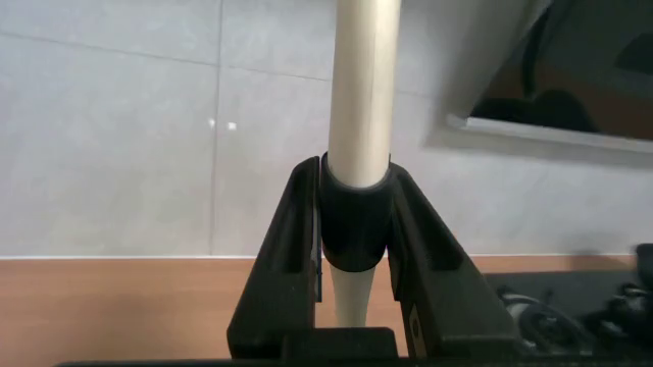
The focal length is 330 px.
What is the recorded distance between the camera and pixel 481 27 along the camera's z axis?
60.4 centimetres

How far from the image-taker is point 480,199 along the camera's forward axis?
848mm

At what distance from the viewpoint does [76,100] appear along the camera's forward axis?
1.706 feet

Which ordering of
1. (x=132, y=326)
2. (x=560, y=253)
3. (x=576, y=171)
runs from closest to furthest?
(x=132, y=326)
(x=576, y=171)
(x=560, y=253)

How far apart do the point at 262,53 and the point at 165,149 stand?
0.797 feet

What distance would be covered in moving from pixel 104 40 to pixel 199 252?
43.0cm

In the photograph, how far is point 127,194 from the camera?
2.019 ft

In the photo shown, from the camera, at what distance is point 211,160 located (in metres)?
0.625

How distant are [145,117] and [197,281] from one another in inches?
12.24

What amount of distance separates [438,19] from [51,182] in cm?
74.5

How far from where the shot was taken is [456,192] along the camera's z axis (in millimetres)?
819

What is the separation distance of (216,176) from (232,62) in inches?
8.53

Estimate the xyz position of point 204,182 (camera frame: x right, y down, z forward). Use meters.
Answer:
(-0.234, -0.010, 0.644)

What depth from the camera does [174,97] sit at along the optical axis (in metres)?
0.556

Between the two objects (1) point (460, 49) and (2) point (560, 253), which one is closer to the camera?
(1) point (460, 49)

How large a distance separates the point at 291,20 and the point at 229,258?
1.566ft

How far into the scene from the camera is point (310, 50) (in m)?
0.577

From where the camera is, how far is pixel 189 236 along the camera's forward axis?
2.279ft

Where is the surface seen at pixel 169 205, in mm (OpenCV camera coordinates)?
(-305, 34, 648)

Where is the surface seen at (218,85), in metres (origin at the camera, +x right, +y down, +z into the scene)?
(-0.182, -0.177, 0.565)

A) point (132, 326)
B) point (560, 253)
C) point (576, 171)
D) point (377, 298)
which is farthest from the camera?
point (560, 253)

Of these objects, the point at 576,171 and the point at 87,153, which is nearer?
the point at 87,153
